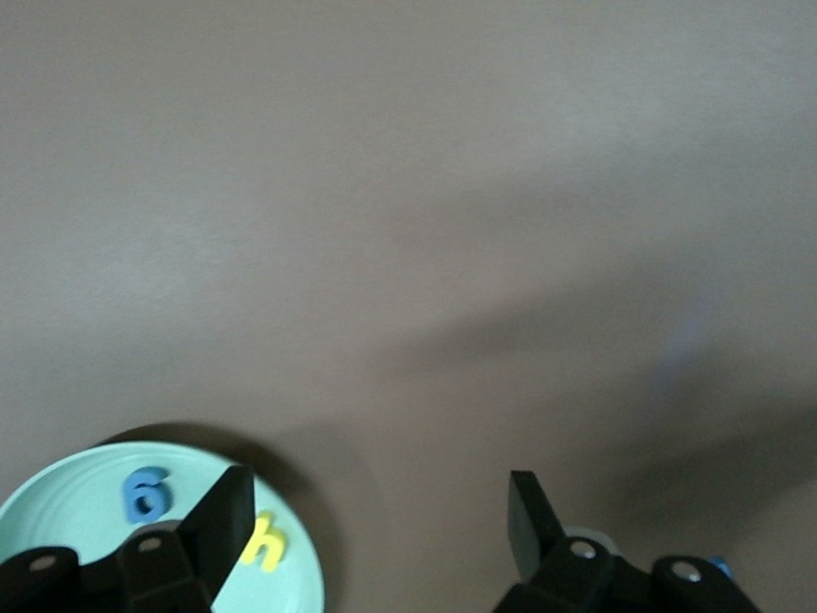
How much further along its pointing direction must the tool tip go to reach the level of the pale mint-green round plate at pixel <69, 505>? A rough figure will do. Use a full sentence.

Measured along the approach axis, the fingertips are short of the pale mint-green round plate at pixel <69, 505> by 0.13m.

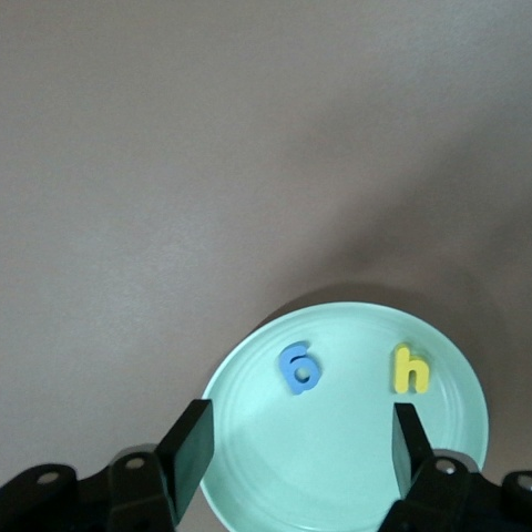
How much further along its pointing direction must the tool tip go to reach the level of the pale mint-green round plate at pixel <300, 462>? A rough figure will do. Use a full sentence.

Measured along the approach axis, the fingertips are short of the pale mint-green round plate at pixel <300, 462> by 0.14m.

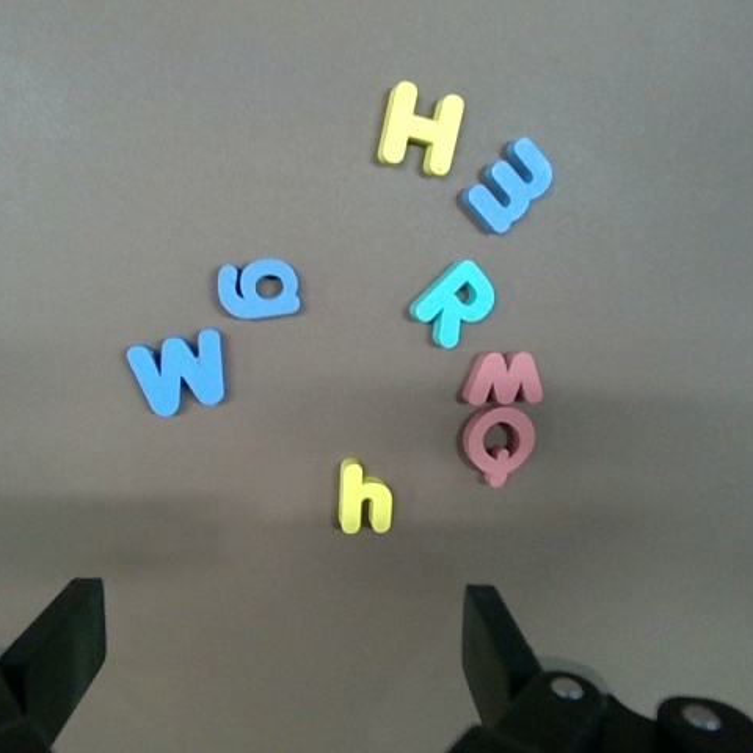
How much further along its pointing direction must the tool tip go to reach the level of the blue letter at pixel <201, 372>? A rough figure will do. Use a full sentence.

Measured along the approach axis, the fingertips are short of the blue letter at pixel <201, 372> by 0.10m.

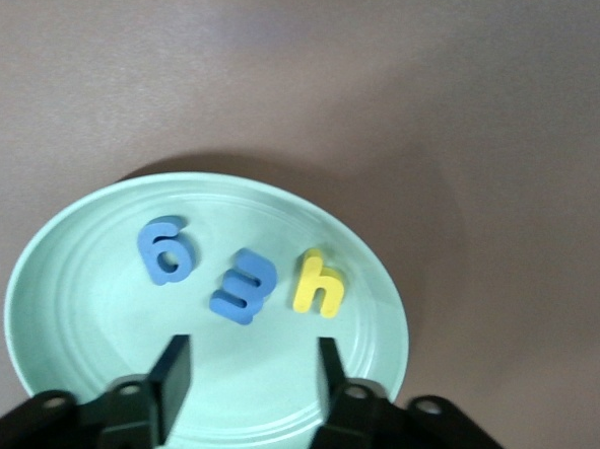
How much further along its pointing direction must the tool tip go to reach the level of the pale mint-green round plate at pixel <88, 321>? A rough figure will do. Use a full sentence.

Measured along the approach axis, the fingertips are short of the pale mint-green round plate at pixel <88, 321> by 0.05m.

